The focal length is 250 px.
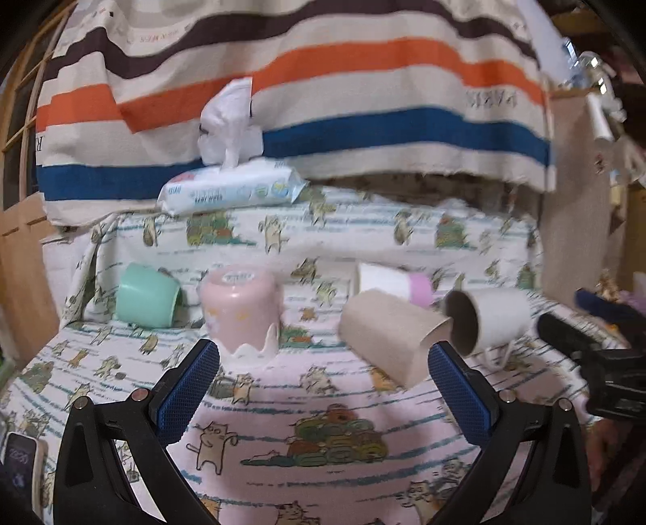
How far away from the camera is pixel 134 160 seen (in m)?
0.290

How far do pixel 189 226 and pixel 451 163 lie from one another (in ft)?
1.367

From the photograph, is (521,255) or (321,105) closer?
(321,105)

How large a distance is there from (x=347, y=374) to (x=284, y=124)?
1.254ft

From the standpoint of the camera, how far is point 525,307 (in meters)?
0.229

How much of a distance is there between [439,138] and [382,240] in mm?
190

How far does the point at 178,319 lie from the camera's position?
33.3cm

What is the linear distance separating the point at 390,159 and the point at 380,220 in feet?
0.368

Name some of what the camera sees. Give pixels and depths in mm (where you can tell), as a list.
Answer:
- mint cup (147,295): 280 mm
- pink cup (241,313): 220 mm
- white mug (491,319): 215 mm
- beige square cup (394,337): 212 mm
- pink band (421,289)
- baby wipes pack (230,188): 307 mm

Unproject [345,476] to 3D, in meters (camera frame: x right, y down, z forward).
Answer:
(0.017, 0.146, 0.129)

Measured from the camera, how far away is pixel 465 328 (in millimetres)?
279

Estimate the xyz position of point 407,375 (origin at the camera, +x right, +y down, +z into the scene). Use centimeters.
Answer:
(8.0, 9.8, 20.5)

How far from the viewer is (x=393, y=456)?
143mm

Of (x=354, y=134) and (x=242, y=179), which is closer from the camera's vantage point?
(x=242, y=179)

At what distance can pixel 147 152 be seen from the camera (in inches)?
12.01

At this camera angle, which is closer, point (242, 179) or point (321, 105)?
point (242, 179)

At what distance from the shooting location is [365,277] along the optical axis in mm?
309

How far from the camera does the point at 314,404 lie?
20.0cm
